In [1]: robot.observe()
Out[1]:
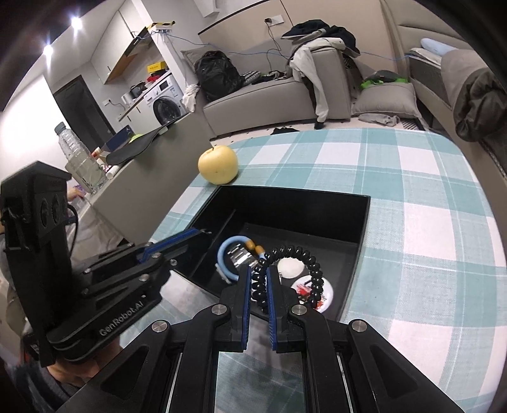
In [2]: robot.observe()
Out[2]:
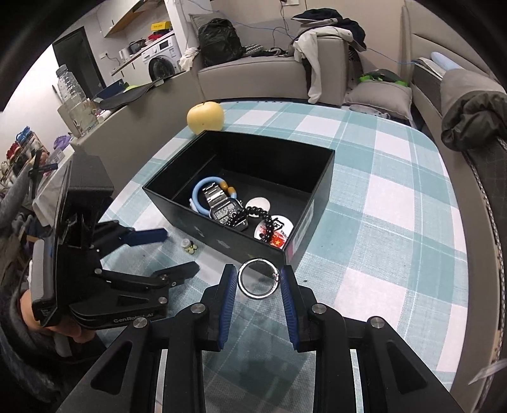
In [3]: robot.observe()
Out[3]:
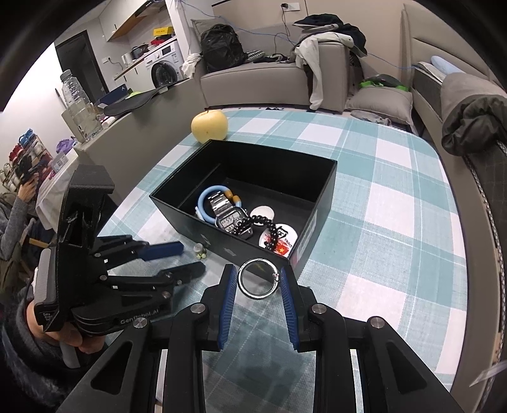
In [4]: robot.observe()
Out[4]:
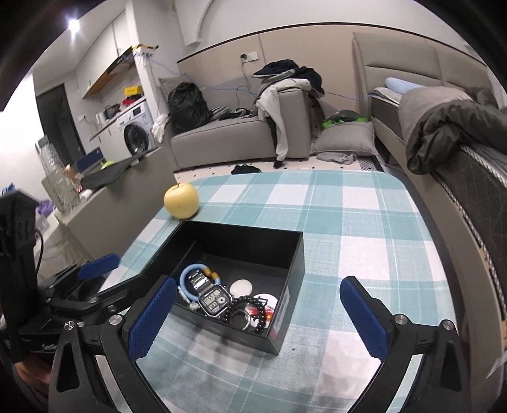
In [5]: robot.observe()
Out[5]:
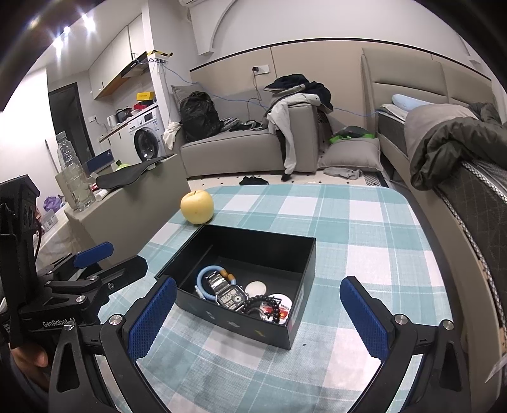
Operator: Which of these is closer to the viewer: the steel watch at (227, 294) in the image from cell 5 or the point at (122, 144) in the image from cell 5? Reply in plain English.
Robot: The steel watch at (227, 294) in the image from cell 5 is nearer.
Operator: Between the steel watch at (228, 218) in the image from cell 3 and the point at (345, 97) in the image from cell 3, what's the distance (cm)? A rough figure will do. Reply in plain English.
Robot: Close to 134 cm.
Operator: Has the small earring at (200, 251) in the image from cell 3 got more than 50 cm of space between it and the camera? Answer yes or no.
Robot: no
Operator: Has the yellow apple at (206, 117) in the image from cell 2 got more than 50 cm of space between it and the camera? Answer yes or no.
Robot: no
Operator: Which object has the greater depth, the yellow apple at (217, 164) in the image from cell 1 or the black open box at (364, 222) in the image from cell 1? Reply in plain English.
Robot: Farther: the yellow apple
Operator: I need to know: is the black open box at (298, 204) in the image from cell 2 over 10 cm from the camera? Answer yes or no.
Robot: yes
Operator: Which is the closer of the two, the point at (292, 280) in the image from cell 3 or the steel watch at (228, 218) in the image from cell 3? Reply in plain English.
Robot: The point at (292, 280) in the image from cell 3 is nearer.
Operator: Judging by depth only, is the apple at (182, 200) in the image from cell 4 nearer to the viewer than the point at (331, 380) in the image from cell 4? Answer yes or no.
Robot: no
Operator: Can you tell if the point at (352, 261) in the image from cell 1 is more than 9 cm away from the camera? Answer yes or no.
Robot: yes
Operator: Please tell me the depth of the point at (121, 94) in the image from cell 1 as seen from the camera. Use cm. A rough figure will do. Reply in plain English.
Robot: About 215 cm.
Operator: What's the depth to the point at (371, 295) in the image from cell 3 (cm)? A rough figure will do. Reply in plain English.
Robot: 16 cm, roughly.
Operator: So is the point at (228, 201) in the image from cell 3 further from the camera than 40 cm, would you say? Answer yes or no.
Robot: no
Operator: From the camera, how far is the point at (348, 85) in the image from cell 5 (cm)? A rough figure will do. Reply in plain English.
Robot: It's about 135 cm away.
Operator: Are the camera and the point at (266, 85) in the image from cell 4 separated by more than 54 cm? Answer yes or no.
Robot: yes
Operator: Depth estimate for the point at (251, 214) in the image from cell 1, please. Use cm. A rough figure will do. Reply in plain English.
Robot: It's 25 cm away.
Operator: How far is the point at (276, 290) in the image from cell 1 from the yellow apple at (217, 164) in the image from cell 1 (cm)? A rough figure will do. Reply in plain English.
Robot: It comes to 28 cm.
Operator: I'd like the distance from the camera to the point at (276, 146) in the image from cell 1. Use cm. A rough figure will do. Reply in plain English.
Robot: The point at (276, 146) in the image from cell 1 sits about 41 cm away.
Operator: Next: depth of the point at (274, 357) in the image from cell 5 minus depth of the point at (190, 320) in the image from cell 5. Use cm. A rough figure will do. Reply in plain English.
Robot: Looks like -6 cm.
